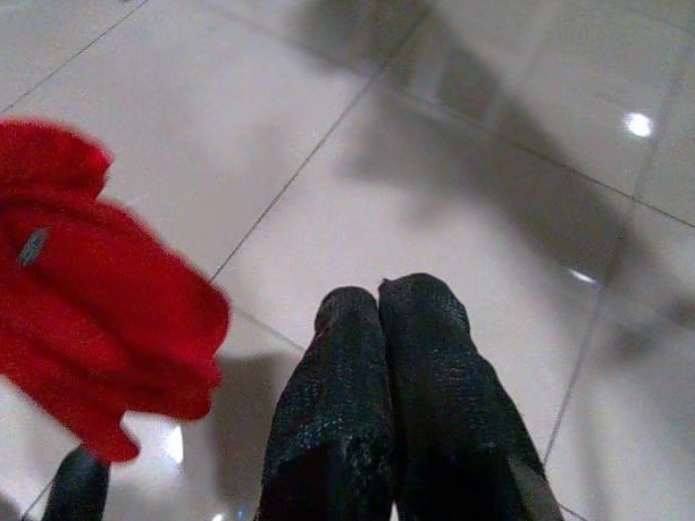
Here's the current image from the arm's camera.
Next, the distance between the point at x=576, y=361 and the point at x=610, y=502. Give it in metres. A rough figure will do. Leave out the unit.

0.19

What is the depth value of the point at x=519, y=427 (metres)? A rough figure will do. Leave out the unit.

0.06

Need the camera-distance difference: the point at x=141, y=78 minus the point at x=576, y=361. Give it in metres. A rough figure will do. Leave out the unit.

0.18

